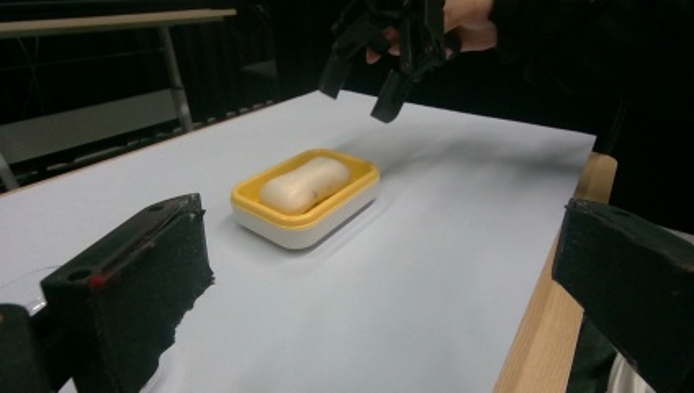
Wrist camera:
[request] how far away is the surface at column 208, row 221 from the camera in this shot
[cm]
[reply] approximately 34.1 centimetres
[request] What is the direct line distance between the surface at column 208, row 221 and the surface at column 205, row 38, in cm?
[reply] approximately 209.2 centimetres
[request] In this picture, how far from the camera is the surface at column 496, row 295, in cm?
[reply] approximately 25.6 centimetres
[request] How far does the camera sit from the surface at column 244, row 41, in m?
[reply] approximately 2.219 metres
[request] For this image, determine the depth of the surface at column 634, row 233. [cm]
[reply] approximately 6.9 centimetres
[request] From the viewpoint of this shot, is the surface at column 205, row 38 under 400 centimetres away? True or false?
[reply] true
